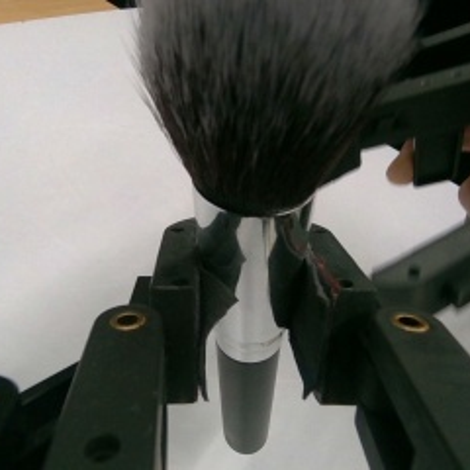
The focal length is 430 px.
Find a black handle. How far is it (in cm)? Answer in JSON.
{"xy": [247, 398], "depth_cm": 12.4}
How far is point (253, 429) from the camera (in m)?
0.14
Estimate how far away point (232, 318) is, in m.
0.09
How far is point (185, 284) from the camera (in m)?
0.08
